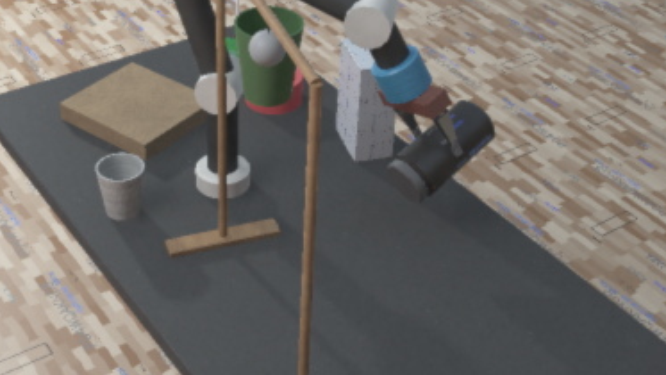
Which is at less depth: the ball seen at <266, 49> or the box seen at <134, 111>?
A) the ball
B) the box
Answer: A) the ball
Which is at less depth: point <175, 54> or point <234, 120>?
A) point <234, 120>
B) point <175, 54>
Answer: A) point <234, 120>
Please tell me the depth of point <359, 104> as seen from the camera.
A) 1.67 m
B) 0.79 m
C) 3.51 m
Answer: A) 1.67 m
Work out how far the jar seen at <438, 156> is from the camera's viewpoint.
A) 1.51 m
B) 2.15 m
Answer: A) 1.51 m
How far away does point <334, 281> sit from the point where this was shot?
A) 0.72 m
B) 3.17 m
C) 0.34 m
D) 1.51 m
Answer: D) 1.51 m
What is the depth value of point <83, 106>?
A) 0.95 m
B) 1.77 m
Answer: B) 1.77 m
